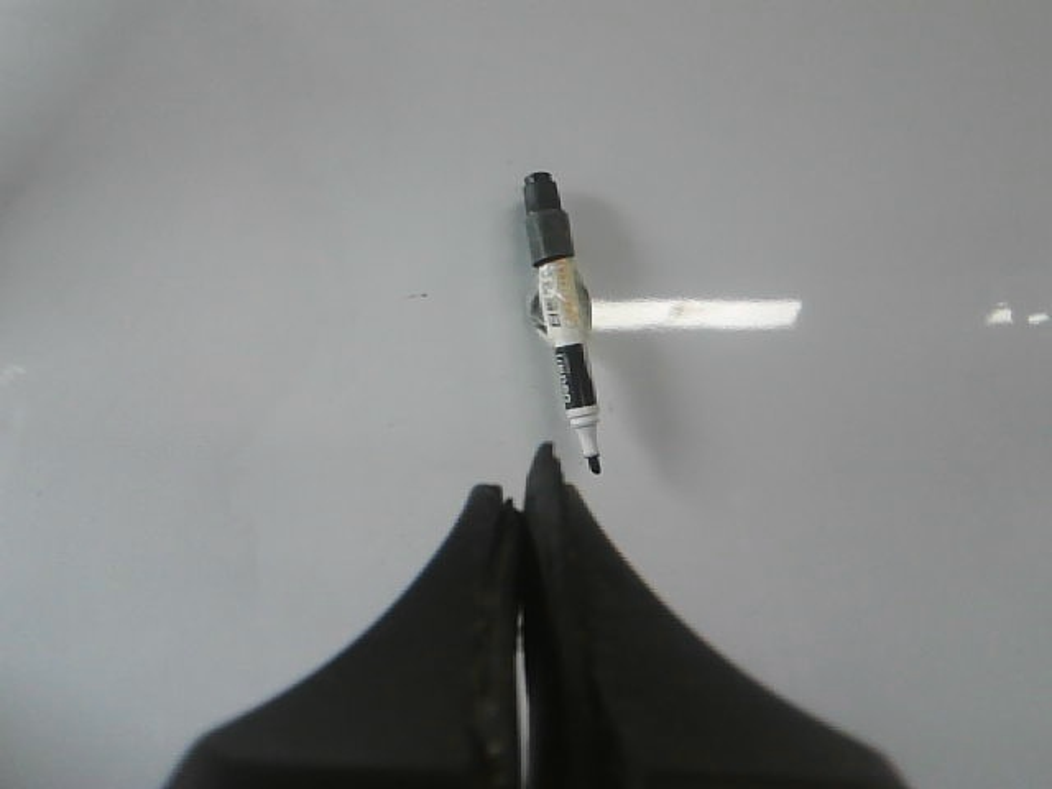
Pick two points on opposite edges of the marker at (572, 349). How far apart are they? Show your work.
True size ~ 13.6 cm
Edges: (534, 173), (599, 468)
Size in the image = sqrt((599 - 534)**2 + (468 - 173)**2) = 302 px
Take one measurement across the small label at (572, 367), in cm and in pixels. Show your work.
True size ~ 2.8 cm
Edges: (568, 345), (581, 406)
Size in the image = sqrt((581 - 568)**2 + (406 - 345)**2) = 62 px
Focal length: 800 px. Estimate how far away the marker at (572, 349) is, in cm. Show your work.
Depth = focal length * true size / size in the image = 800 * 13.6 / 302 = 36.0 cm
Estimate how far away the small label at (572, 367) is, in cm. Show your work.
Depth = focal length * true size / size in the image = 800 * 2.8 / 62 = 36.1 cm
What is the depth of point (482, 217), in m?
0.384
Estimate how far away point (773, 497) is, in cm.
38.8
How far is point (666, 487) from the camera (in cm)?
38.6
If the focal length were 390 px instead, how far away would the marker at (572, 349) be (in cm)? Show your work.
Depth = focal length * true size / size in the image = 390 * 13.6 / 302 = 17.6 cm
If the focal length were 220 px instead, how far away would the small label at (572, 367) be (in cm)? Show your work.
Depth = focal length * true size / size in the image = 220 * 2.8 / 62 = 9.9 cm
